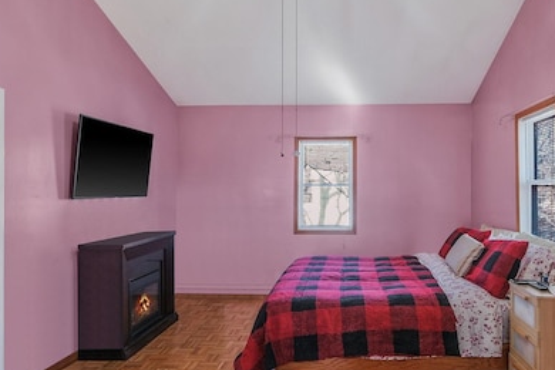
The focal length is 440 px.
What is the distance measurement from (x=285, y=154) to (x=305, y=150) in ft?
0.84

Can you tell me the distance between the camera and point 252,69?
482 centimetres

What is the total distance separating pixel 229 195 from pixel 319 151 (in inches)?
47.6

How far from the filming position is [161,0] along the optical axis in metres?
3.99

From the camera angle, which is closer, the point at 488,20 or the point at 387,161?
the point at 488,20

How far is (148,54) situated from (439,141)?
324 centimetres

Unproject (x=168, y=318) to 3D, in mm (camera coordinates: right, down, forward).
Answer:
(-988, 1248, 4246)

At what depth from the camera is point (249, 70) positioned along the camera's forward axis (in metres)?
4.85

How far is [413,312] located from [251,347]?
3.28 ft

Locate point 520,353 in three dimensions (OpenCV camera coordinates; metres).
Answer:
(1.34, 0.94, 2.24)

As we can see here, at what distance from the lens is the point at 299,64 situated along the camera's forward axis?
4.67m

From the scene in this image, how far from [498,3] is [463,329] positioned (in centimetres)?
273

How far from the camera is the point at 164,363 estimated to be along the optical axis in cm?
335

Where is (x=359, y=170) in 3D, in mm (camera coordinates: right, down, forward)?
(989, -173, 5215)

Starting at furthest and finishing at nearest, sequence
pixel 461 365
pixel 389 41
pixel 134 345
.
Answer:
pixel 389 41 > pixel 134 345 > pixel 461 365

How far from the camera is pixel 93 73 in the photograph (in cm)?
392

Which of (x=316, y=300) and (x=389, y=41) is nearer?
(x=316, y=300)

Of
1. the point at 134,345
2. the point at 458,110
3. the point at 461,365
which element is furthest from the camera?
the point at 458,110

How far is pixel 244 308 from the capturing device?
482 centimetres

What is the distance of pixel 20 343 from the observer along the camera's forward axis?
300cm

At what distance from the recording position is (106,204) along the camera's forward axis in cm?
407

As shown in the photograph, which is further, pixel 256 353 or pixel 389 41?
pixel 389 41

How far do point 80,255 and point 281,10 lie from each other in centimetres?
258
